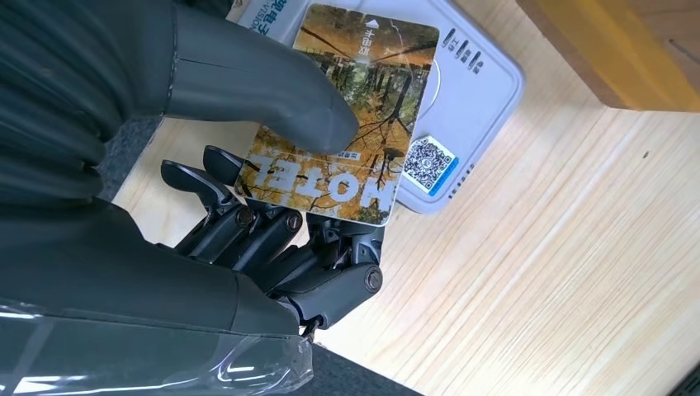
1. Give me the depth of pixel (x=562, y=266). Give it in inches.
Approximately 9.0 inches
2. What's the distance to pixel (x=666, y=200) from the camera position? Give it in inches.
Approximately 9.0 inches
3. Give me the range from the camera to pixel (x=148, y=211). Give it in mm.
Approximately 184 millimeters
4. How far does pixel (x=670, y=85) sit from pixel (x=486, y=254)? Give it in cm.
Approximately 11.8 centimeters
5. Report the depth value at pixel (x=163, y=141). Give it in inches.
Approximately 7.0 inches
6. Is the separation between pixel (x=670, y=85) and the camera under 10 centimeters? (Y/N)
N
